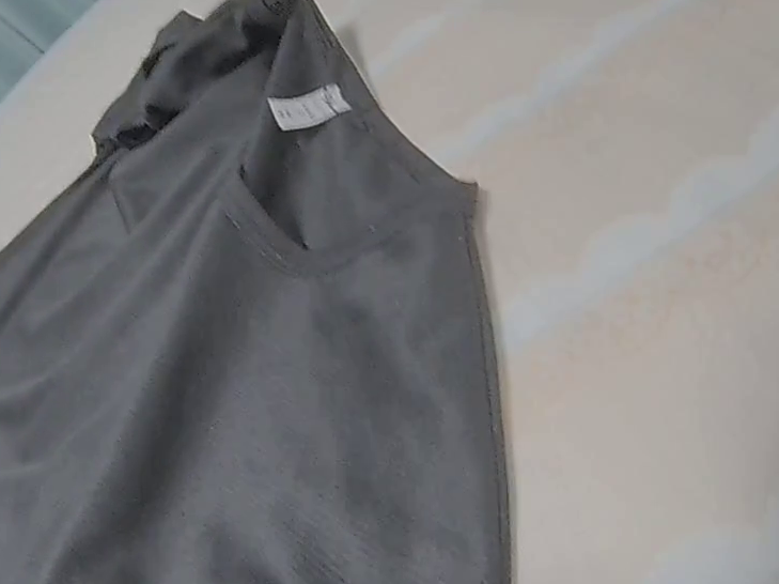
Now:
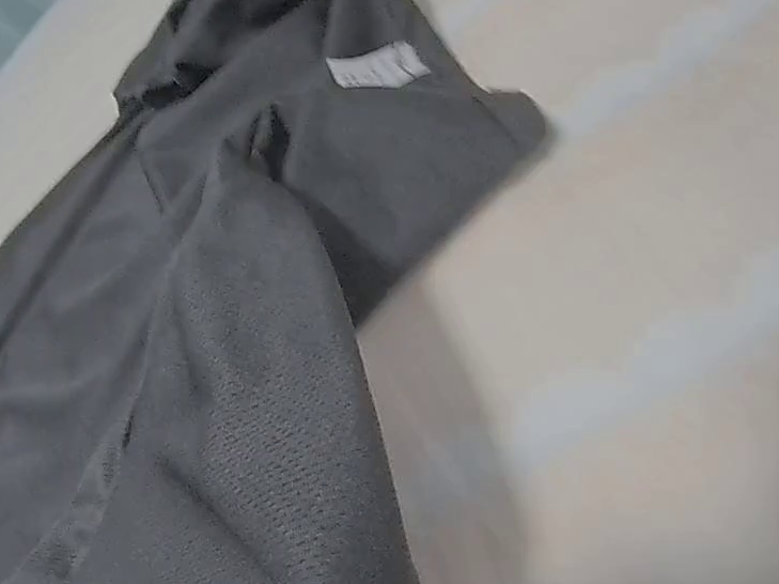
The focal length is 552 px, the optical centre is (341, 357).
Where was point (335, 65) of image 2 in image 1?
[275, 105]
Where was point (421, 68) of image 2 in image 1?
[344, 106]
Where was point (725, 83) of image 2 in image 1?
[583, 105]
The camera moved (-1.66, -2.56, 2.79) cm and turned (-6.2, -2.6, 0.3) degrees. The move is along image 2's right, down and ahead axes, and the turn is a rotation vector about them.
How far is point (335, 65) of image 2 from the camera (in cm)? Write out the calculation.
In image 1: (275, 105)
Lens distortion: too large to triangulate
Depth: about 18.8 cm
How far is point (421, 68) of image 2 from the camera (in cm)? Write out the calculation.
In image 1: (344, 106)
Lens distortion: too large to triangulate
Depth: about 17.7 cm
